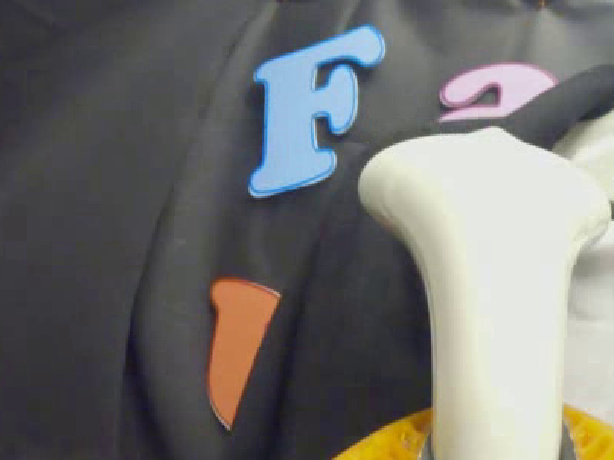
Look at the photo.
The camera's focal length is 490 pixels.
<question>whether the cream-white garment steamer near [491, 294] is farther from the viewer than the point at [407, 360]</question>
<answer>No</answer>
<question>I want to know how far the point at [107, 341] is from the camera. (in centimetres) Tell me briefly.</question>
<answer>The distance from the camera to the point at [107, 341] is 73.6 centimetres.</answer>
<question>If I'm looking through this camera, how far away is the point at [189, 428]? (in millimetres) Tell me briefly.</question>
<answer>The estimated depth of the point at [189, 428] from the camera is 745 millimetres.</answer>
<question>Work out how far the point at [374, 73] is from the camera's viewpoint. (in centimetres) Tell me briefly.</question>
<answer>The distance from the camera to the point at [374, 73] is 83.8 centimetres.</answer>
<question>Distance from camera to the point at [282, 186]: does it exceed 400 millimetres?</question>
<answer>Yes</answer>
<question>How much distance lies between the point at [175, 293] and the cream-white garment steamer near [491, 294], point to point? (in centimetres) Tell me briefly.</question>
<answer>Straight-line distance, the point at [175, 293] to the cream-white garment steamer near [491, 294]: 72.4 centimetres.</answer>
